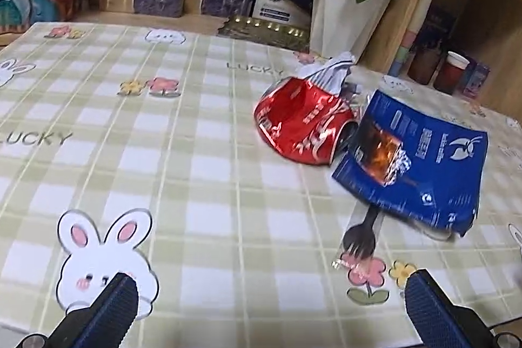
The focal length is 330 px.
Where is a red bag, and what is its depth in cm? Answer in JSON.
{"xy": [303, 121], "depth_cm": 34.0}
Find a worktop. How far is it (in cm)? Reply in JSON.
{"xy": [174, 197], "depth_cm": 26.4}
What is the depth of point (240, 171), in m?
0.308
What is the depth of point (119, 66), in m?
0.410
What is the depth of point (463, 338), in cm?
6.8
